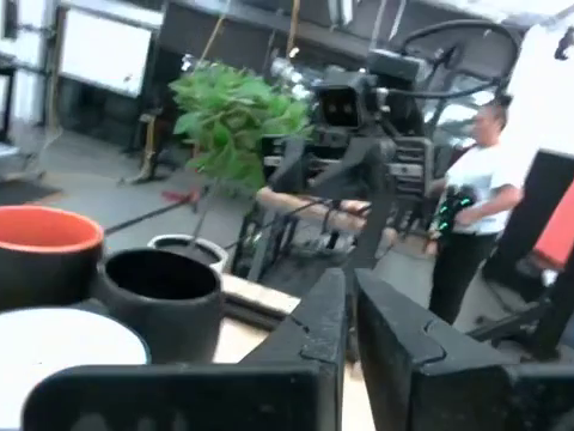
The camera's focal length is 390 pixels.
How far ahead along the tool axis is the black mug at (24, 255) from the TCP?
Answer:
13.8 centimetres
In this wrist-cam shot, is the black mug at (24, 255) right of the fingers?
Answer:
no
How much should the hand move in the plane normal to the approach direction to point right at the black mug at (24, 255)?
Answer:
left by 20.6 centimetres, down by 5.6 centimetres
